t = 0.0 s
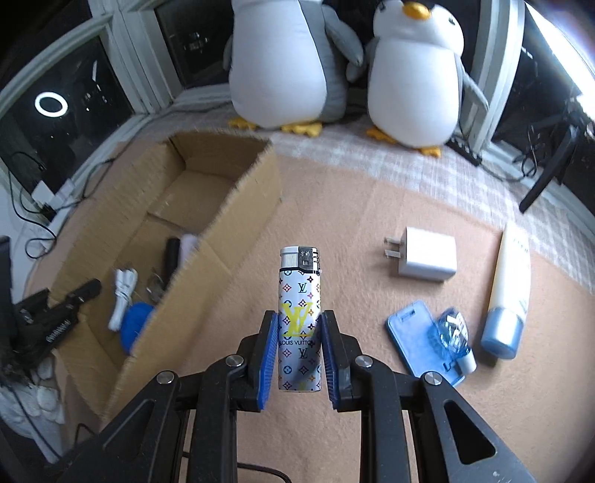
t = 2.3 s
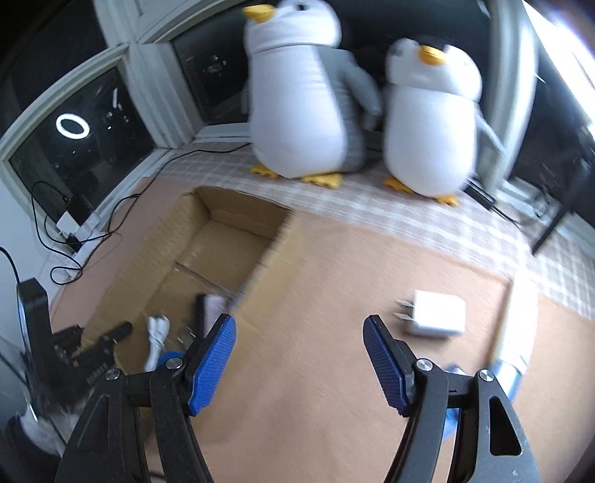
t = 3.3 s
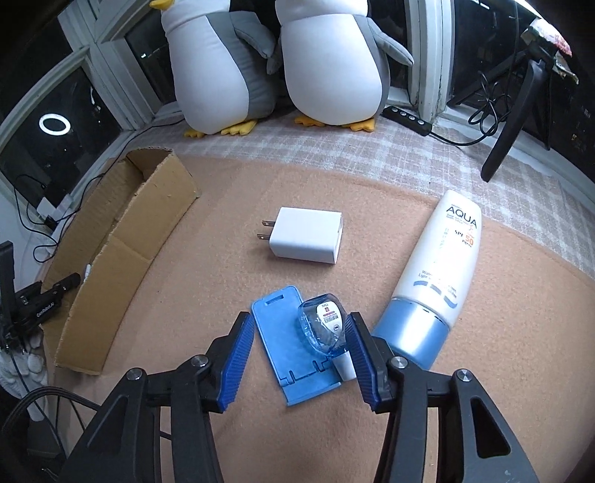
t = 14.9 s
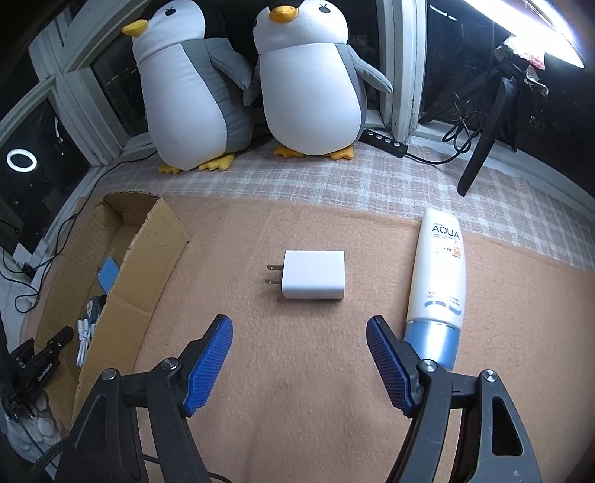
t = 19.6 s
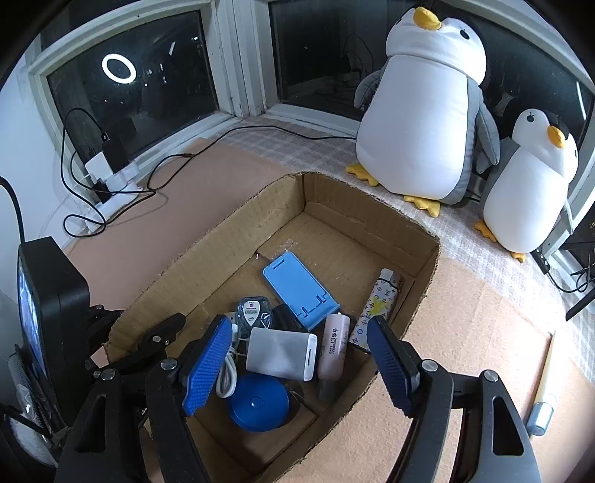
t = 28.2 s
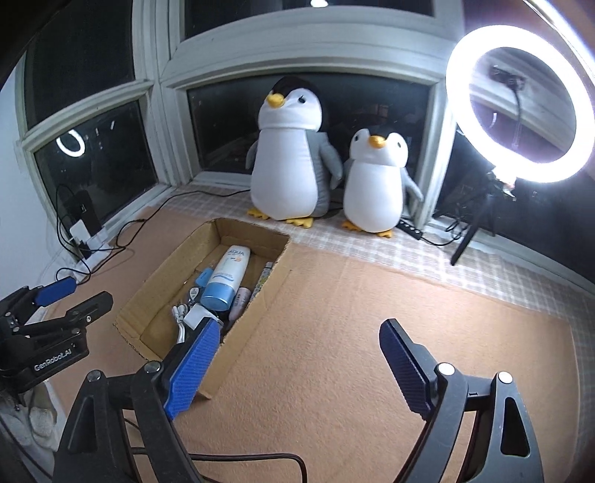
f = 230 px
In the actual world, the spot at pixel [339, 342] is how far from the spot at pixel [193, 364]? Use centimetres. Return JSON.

{"answer_cm": 24.4}

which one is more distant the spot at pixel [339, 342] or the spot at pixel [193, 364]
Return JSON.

{"answer": "spot at pixel [339, 342]"}

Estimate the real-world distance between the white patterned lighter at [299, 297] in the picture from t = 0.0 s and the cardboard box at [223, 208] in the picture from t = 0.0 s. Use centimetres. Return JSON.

{"answer_cm": 7.8}

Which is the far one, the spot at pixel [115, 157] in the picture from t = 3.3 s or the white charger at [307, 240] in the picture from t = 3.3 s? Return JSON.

{"answer": "spot at pixel [115, 157] in the picture from t = 3.3 s"}

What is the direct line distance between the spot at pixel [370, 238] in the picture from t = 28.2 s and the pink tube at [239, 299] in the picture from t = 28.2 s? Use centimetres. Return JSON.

{"answer_cm": 28.2}

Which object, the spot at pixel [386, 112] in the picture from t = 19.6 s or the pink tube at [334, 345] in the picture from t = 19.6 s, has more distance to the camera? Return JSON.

{"answer": "spot at pixel [386, 112] in the picture from t = 19.6 s"}

